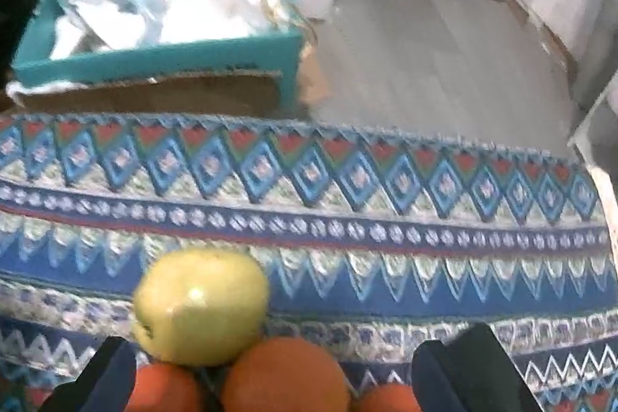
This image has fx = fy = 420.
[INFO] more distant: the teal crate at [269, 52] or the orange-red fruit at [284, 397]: the teal crate
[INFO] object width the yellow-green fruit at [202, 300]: 7.1 cm
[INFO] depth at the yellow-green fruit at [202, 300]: 20.7 cm
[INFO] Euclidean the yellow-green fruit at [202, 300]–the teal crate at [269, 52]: 34.0 cm
